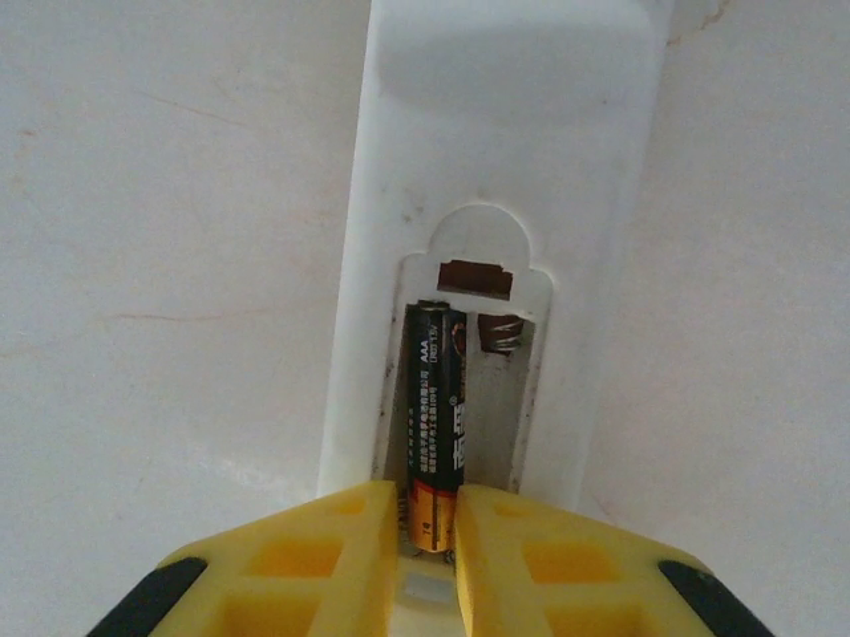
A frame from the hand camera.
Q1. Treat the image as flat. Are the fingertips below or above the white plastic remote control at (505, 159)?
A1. The fingertips appear below the white plastic remote control at (505, 159) in the image.

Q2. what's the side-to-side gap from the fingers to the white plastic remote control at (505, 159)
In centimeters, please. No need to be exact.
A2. Around 1 centimeter right.

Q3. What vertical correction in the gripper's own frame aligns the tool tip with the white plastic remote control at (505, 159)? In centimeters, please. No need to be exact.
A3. Move 6 centimeters up.

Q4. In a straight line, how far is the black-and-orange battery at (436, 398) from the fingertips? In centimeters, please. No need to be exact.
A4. My estimate: 2 centimeters.

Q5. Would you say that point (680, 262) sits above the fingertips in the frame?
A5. Yes.

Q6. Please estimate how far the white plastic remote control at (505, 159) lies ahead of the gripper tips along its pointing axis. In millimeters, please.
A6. Estimated 17 millimeters.

